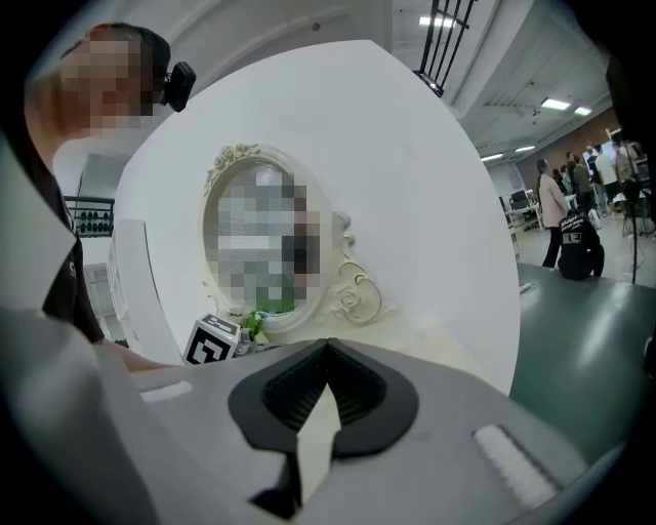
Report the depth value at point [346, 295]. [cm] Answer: approximately 42.3 cm
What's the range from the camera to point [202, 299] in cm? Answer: approximately 55.1 cm
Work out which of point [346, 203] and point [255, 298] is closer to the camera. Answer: point [346, 203]
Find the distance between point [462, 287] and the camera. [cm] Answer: approximately 37.5 cm
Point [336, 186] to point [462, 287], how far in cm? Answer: approximately 48.3 cm
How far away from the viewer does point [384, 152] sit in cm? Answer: approximately 39.0 cm
